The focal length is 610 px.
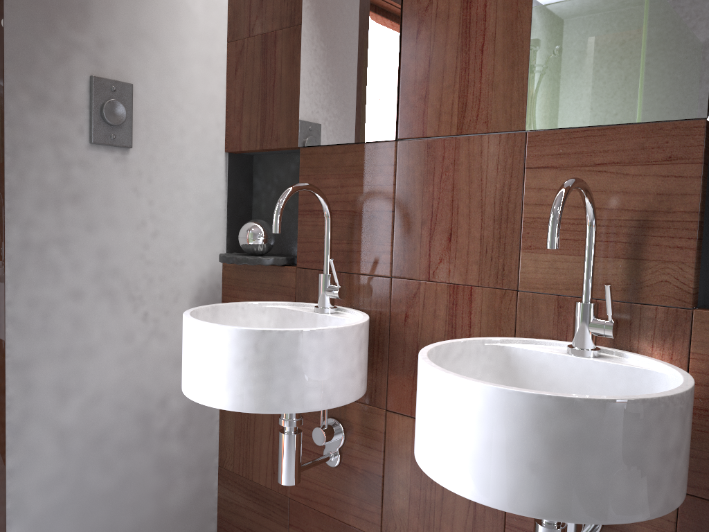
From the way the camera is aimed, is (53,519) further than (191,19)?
No

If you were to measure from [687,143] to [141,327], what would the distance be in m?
1.34

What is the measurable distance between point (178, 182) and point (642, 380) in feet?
4.13

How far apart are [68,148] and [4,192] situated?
18 cm

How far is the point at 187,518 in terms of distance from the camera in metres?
1.81

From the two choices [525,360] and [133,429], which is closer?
[525,360]

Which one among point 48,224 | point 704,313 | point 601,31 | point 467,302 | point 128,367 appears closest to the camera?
point 704,313

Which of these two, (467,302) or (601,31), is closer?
(601,31)

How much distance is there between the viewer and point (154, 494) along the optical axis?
5.64 ft

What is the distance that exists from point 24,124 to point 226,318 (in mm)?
635

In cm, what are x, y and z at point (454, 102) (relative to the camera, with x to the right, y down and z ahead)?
(21, -35, 132)

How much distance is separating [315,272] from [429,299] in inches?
14.0

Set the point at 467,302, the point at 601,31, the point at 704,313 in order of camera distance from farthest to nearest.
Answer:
the point at 467,302 > the point at 601,31 > the point at 704,313

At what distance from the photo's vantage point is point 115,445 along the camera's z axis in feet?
5.31

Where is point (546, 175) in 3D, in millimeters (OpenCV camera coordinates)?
(373, -176, 1193)

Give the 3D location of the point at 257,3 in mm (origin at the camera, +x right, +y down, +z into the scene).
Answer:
(-271, -731, 1708)

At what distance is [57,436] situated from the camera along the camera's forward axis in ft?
4.91

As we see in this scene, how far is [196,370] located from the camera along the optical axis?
1.25 m

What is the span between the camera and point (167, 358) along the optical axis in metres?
1.72

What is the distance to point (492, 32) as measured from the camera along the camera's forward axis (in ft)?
4.12

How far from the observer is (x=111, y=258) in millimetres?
1569

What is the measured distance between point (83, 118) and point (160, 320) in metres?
0.56

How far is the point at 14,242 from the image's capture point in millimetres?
1390
